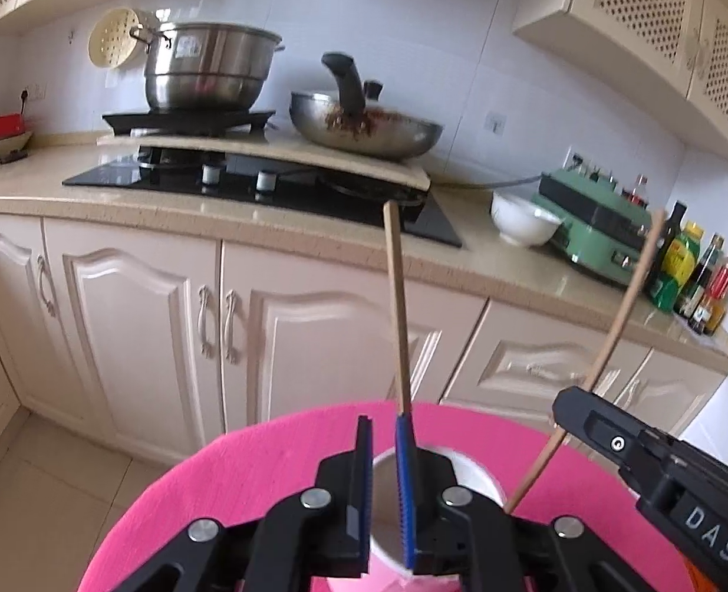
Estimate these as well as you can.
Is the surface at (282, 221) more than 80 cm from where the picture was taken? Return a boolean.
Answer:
False
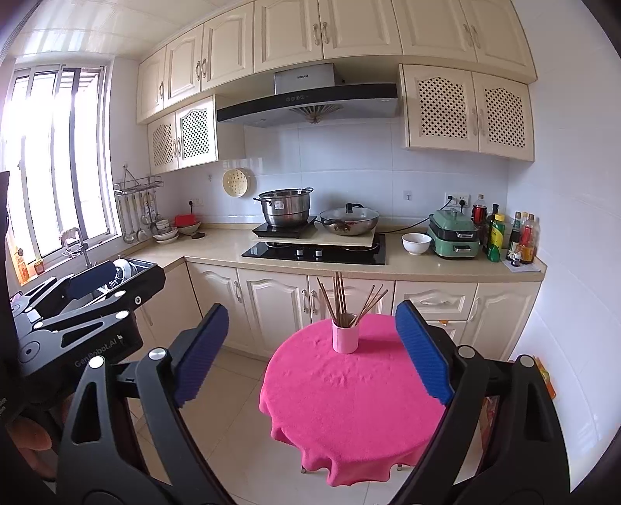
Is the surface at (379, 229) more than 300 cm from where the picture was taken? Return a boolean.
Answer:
False
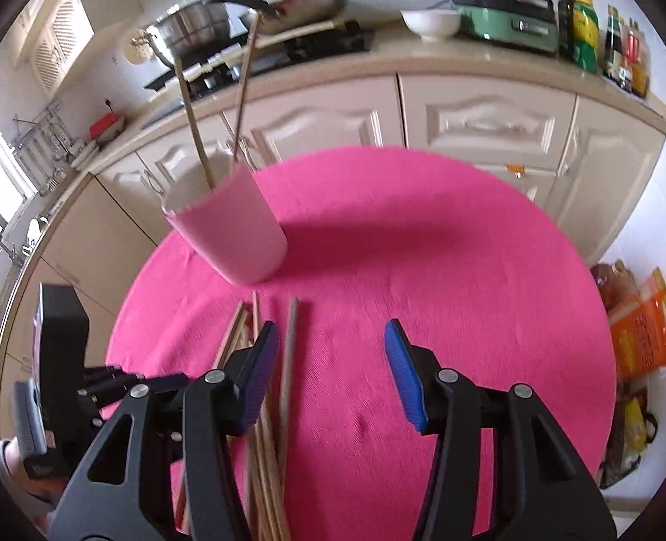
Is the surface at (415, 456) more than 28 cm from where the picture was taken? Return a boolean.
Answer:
False
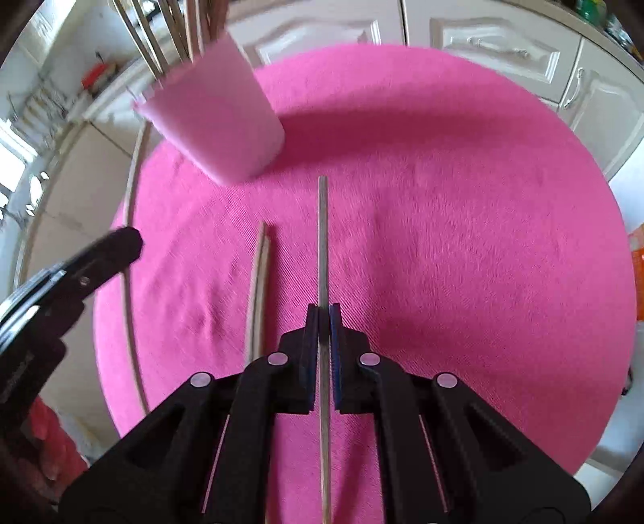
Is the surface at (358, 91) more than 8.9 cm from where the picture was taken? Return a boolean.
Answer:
True
